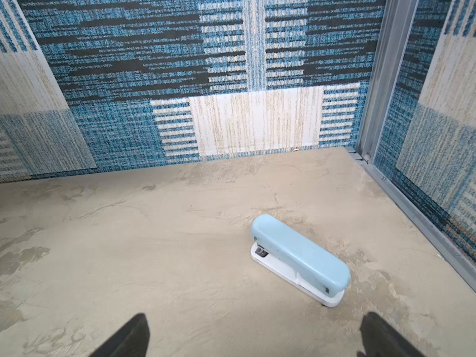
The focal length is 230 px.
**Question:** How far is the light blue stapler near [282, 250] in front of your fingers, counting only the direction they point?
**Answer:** 11.3 centimetres

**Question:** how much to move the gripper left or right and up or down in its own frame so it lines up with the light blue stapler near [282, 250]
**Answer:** 2.5 centimetres right, 5.0 centimetres down

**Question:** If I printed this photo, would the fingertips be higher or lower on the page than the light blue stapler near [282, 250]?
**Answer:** lower

